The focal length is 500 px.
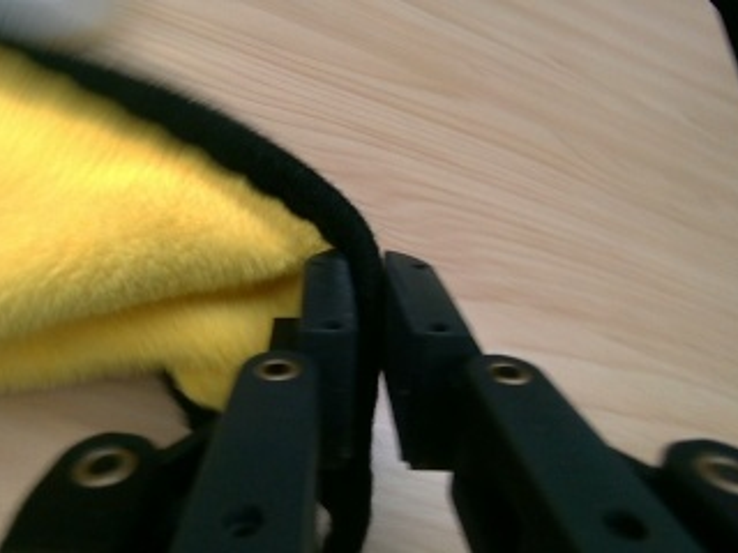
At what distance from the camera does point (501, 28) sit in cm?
26.2

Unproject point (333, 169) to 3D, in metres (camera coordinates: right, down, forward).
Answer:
(-0.013, -0.037, 0.172)

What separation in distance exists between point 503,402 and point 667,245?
17.5cm

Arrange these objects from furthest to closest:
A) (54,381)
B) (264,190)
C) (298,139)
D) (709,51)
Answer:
(709,51)
(298,139)
(264,190)
(54,381)

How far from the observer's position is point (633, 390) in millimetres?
163

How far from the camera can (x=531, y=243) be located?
0.602ft

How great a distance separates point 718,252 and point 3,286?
0.244m

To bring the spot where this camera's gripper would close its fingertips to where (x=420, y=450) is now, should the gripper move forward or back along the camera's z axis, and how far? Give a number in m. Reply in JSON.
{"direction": "back", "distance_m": 0.031}

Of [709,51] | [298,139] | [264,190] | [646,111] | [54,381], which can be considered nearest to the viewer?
[54,381]

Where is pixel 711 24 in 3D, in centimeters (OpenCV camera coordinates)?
(22.2, -16.5, 34.8)

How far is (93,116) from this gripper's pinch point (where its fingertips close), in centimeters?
8.1

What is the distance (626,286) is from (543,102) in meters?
0.097

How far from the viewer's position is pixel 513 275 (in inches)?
6.80

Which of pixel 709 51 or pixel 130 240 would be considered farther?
pixel 709 51

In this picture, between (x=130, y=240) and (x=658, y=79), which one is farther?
(x=658, y=79)

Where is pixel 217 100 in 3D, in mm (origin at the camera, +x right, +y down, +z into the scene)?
(-54, -62, 173)

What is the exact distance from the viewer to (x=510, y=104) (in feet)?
0.745

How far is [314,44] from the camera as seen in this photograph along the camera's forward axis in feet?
0.680

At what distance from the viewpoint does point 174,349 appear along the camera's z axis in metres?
0.096

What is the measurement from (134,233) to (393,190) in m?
0.101

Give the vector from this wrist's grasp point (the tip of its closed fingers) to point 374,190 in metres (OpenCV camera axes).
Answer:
(0.003, -0.036, 0.060)

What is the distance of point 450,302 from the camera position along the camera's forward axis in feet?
0.287

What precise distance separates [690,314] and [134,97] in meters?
0.196

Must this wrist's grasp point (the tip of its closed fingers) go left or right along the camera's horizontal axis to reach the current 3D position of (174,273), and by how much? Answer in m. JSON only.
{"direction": "left", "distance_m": 0.036}

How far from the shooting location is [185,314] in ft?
0.322

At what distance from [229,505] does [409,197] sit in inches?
5.58

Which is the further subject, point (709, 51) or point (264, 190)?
point (709, 51)
